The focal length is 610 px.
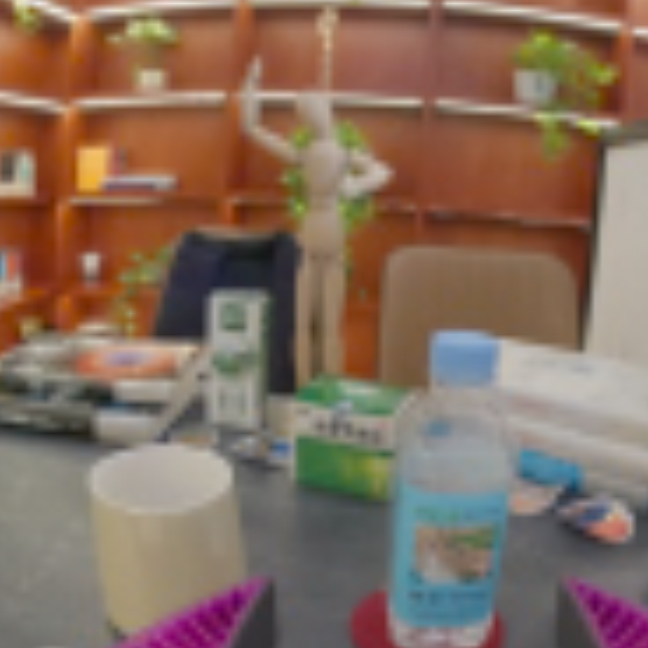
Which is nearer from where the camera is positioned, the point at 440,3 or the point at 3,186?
the point at 440,3

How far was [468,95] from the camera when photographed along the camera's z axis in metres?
2.36

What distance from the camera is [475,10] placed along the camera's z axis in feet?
7.12

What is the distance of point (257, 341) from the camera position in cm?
57.9

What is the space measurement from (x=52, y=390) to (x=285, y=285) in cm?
61.8

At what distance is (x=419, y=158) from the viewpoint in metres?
2.44

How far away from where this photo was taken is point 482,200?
2449 mm

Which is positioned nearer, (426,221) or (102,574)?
(102,574)

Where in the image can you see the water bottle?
[454, 517]

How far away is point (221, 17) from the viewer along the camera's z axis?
2.45 m

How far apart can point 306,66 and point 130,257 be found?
1161 millimetres

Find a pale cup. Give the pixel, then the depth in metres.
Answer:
(165, 538), 0.278 metres

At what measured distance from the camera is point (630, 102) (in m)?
2.25

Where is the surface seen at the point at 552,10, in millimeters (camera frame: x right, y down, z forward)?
(860, -1256, 2086)

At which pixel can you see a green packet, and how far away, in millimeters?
[341,433], 464 millimeters

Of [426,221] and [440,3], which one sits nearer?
[440,3]

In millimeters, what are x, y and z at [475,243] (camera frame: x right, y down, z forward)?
(620, -340, 2486)

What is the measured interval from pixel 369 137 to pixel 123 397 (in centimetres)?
209.7

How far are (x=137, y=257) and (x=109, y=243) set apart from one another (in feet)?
0.69

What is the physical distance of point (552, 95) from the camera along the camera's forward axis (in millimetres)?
2144
